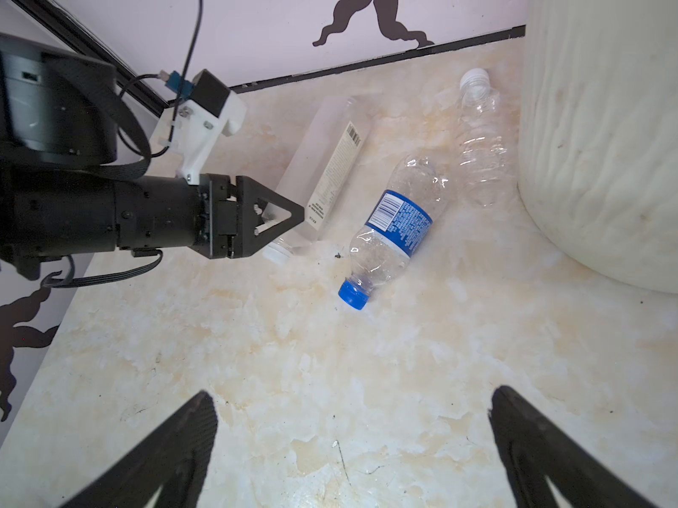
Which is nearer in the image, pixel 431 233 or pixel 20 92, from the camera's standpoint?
pixel 20 92

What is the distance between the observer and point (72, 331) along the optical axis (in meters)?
0.527

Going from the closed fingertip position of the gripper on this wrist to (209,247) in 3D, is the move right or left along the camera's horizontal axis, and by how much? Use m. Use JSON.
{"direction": "left", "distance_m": 0.108}

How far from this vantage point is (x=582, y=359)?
22.2 cm

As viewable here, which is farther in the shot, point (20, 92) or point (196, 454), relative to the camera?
point (20, 92)

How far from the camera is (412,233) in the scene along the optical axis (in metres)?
0.272

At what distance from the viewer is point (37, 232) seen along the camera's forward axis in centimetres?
18.6

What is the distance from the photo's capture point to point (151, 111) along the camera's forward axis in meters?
0.690

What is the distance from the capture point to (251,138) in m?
0.493

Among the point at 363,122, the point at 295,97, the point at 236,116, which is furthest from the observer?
the point at 295,97

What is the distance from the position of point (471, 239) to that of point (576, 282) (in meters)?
0.093

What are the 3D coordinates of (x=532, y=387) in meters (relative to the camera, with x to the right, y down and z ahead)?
(0.159, 0.102, 0.230)

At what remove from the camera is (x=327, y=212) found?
35.8 cm

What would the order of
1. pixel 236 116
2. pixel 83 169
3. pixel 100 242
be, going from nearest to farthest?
pixel 83 169 → pixel 100 242 → pixel 236 116

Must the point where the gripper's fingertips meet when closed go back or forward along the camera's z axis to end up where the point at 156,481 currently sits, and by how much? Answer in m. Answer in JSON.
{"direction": "back", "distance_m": 0.024}

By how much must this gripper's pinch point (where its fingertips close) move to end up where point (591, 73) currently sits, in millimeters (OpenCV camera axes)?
(106, -120, 19)

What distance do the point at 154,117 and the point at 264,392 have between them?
0.693 metres

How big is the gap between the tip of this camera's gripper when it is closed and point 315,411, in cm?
23.2

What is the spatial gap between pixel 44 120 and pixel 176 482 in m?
0.195

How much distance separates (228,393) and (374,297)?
0.679 feet

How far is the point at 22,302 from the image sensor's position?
55.8 cm

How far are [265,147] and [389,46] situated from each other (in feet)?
0.813

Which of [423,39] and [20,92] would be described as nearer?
[20,92]

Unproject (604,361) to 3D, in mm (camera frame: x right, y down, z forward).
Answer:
(207, 78, 216)

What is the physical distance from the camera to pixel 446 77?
0.364 m

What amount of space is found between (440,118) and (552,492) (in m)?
0.356

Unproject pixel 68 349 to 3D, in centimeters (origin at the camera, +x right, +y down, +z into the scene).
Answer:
(-45.8, 15.1, 51.4)
